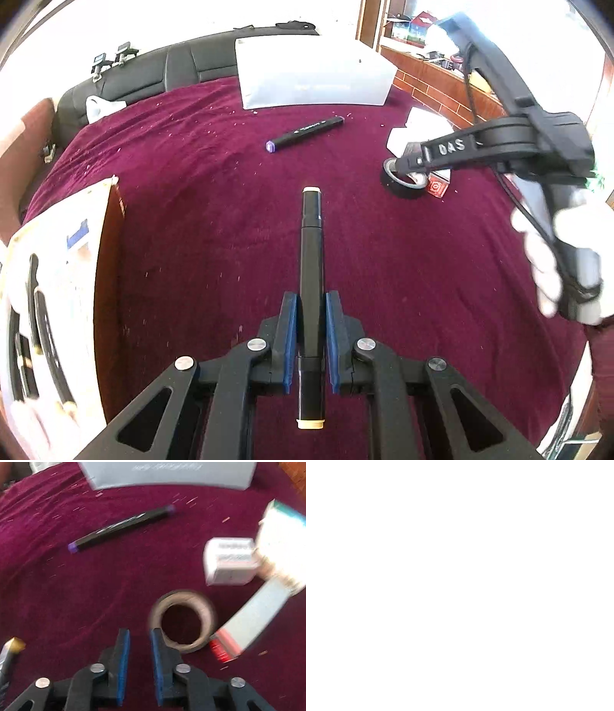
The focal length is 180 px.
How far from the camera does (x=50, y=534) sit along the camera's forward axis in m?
0.253

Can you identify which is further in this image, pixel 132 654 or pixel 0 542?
pixel 0 542

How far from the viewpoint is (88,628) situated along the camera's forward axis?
0.174 metres

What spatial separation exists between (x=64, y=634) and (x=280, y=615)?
0.236m

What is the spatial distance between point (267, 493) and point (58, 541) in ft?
1.207

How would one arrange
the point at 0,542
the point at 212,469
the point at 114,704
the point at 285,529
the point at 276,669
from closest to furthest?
the point at 114,704
the point at 276,669
the point at 285,529
the point at 212,469
the point at 0,542

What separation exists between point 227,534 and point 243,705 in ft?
0.665

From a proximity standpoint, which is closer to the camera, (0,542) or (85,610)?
(85,610)

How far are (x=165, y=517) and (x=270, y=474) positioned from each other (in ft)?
0.948

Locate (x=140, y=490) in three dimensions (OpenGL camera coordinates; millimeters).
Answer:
(-19, 165, -275)

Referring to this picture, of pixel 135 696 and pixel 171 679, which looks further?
pixel 135 696

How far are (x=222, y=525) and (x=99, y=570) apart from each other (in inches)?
6.71

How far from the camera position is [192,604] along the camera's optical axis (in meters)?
0.166

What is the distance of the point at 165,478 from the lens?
262 millimetres

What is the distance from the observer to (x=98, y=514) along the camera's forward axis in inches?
10.15

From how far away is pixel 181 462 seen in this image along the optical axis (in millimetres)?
223

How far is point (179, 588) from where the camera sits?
183mm

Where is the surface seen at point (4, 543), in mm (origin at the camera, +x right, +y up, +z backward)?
(-314, 94, -274)

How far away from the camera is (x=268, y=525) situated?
0.167m

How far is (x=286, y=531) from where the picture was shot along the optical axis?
0.155 metres

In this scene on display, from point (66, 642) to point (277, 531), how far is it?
0.261 meters

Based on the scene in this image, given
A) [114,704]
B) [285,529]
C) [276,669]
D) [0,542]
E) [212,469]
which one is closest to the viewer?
[114,704]

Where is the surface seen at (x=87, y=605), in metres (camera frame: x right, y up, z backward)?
(-0.071, -0.021, -0.186)
